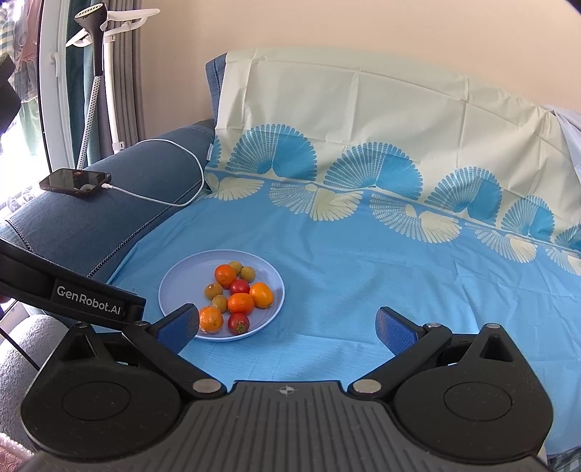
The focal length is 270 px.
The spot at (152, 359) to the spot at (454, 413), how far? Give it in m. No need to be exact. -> Around 0.08 metres
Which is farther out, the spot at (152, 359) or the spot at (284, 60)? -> The spot at (284, 60)
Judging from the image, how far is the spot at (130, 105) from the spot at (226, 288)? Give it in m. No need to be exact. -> Around 0.97 metres
